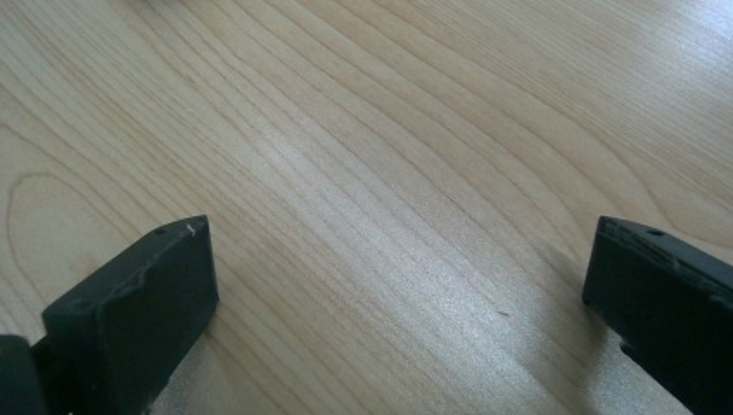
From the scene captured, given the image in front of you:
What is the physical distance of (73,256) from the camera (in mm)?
104

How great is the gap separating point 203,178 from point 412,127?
0.221 feet

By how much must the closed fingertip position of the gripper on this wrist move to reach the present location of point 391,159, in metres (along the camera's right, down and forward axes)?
(-0.001, -0.023, 0.004)

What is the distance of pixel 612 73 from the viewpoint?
0.431 ft

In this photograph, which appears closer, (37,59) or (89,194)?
(89,194)

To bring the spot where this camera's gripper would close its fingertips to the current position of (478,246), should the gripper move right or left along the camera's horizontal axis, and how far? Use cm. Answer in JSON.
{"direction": "right", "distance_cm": 2.2}

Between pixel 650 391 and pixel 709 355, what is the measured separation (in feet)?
0.126

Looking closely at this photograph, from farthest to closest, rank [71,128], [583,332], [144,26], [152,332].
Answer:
[144,26] > [71,128] > [583,332] > [152,332]

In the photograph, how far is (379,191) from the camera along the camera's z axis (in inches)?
4.41

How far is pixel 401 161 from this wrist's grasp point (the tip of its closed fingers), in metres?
0.023

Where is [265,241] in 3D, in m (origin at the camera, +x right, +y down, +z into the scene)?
(-0.028, 0.009, 0.106)

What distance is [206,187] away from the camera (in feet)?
0.371

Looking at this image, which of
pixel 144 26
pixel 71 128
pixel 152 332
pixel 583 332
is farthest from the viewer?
pixel 144 26

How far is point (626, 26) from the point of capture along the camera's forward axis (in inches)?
5.59

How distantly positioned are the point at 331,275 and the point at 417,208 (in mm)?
32

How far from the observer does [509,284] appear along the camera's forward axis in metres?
0.100

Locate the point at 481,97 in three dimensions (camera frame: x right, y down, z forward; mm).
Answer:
(39, -38, 127)

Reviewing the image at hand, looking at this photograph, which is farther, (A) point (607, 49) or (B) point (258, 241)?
(A) point (607, 49)

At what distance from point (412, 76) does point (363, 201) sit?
5.1cm

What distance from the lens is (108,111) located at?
12.6 cm

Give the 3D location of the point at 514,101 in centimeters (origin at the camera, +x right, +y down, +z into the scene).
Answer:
(5.0, -3.6, 12.6)

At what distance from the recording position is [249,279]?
10.1 centimetres

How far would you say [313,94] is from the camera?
12.8cm

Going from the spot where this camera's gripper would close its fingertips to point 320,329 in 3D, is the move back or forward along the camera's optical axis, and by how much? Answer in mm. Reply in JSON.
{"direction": "back", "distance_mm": 17}

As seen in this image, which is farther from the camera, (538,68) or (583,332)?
(538,68)

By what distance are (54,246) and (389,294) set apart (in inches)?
3.77
